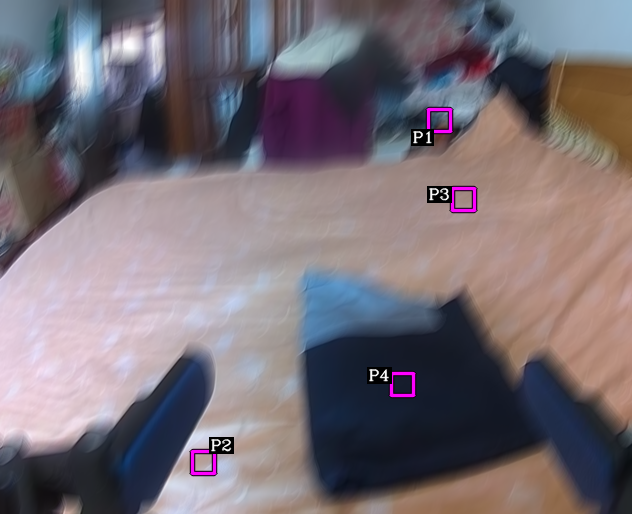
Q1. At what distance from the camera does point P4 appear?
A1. about 0.41 m

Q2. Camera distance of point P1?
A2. about 1.61 m

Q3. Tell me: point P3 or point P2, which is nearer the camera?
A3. point P2

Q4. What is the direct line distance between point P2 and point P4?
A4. about 0.25 m

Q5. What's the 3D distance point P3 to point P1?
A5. about 0.81 m

